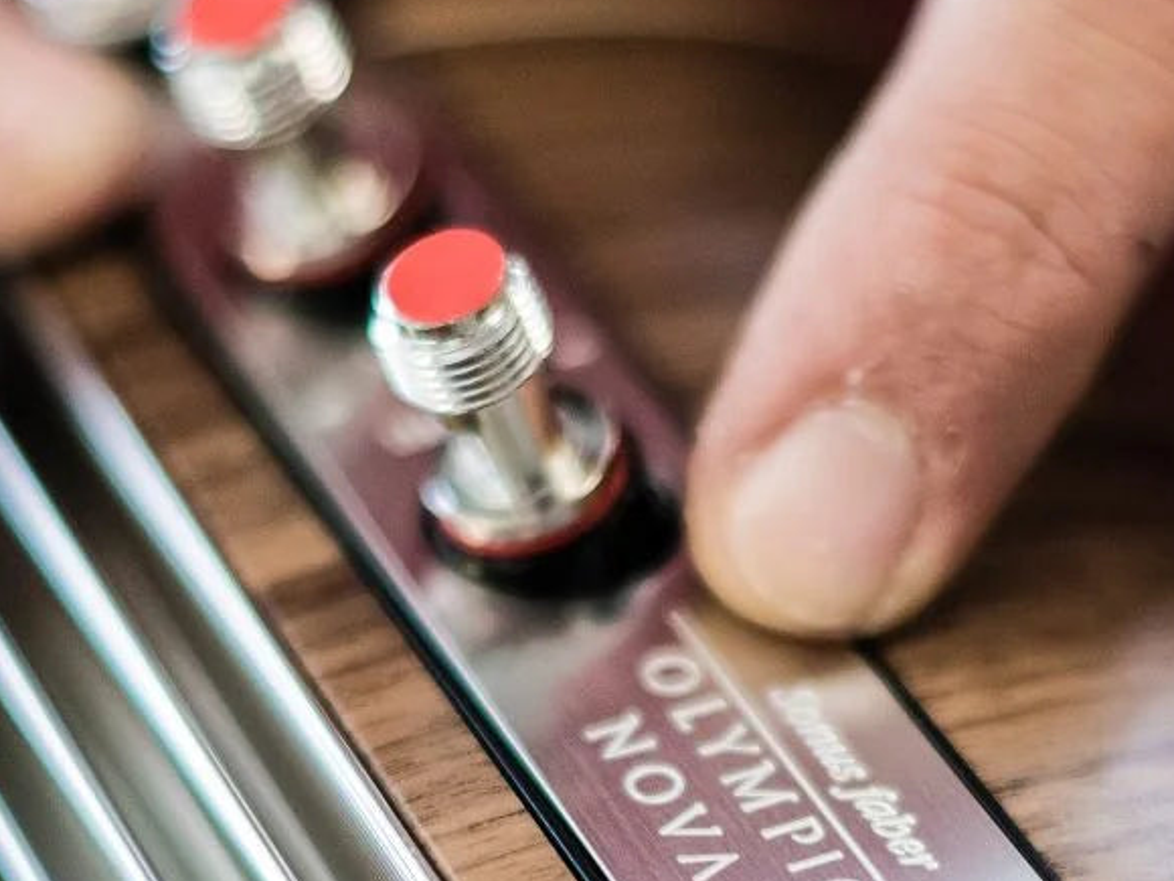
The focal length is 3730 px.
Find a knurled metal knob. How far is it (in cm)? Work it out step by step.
Pixel: (492, 397)
Edges: (422, 239), (559, 545)
Apparent size = √((559 - 422)² + (545 - 239)²) = 335 px
True size ≈ 2.1 cm
Depth = focal length × true size / apparent size = 3730 × 2.1 / 335 = 23.4 cm
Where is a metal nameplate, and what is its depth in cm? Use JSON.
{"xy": [668, 719], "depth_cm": 22.8}
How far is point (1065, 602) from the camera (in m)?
0.24
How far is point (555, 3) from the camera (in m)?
0.30
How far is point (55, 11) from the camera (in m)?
0.28
